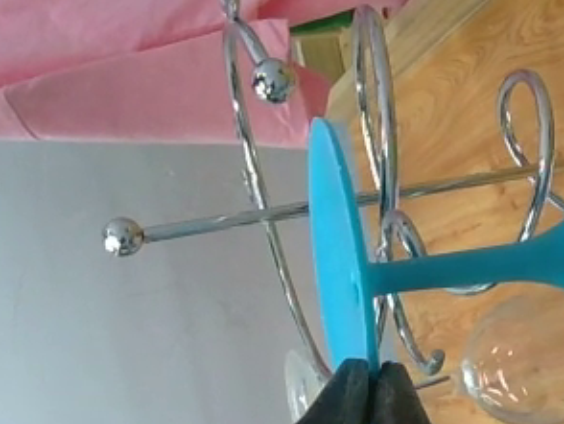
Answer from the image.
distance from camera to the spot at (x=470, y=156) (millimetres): 639
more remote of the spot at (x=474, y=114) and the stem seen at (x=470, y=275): spot at (x=474, y=114)
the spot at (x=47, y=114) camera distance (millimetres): 505
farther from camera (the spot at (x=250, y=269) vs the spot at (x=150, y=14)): spot at (x=250, y=269)
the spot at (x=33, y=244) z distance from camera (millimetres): 893
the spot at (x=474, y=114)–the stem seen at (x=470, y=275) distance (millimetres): 501
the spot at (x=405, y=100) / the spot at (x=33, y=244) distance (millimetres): 449
